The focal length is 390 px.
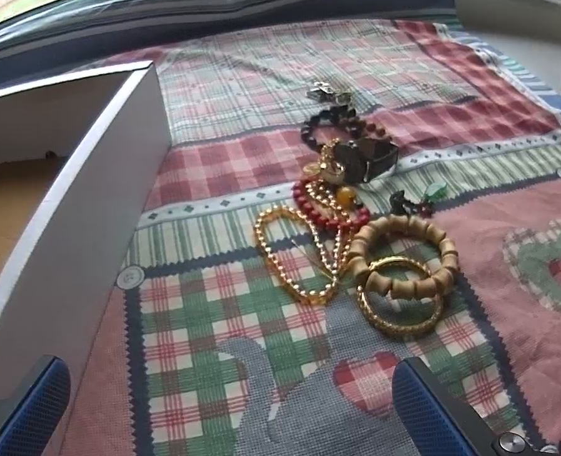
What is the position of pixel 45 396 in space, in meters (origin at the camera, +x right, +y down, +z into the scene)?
(-0.061, 0.045, 0.081)

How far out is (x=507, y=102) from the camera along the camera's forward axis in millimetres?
485

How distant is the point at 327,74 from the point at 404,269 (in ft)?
1.07

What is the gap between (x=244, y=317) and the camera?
0.27 metres

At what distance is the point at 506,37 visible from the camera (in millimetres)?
749

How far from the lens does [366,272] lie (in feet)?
0.87

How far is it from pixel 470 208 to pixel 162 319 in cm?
28.6

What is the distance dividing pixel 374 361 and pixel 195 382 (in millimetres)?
118

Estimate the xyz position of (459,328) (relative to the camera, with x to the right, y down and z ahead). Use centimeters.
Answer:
(13.1, 6.9, 25.2)

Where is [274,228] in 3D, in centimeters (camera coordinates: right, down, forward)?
(-0.5, 0.0, 32.3)

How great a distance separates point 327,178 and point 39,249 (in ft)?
0.81

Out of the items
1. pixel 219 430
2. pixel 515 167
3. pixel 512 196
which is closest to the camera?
pixel 219 430

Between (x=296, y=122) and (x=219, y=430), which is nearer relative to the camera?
(x=219, y=430)

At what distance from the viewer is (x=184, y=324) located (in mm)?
260

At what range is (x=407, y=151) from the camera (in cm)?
38.8

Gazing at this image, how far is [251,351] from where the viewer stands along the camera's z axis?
0.24 metres

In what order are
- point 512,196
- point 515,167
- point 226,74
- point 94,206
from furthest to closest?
1. point 226,74
2. point 515,167
3. point 512,196
4. point 94,206

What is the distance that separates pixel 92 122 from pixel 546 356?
0.48 metres

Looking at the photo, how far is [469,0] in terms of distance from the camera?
715 millimetres

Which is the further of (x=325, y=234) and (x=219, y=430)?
(x=325, y=234)

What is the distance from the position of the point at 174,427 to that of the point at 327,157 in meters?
0.26

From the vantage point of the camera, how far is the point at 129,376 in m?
0.23

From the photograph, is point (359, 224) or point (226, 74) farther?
point (226, 74)
